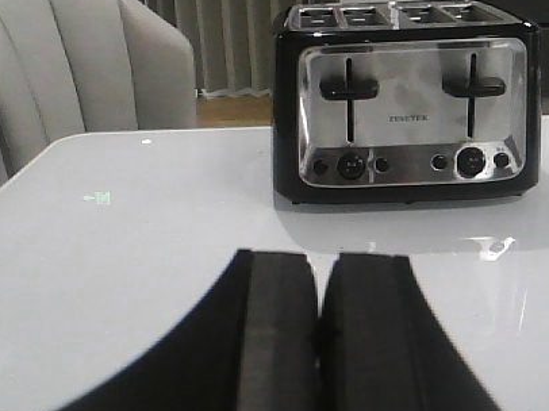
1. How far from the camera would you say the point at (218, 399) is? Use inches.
3.0 inches.
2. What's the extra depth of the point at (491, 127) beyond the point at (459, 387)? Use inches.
20.9 inches.
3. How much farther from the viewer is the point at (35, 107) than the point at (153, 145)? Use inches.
22.8 inches.
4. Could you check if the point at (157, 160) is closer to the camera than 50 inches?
Yes.
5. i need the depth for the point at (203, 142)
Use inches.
34.8 inches.
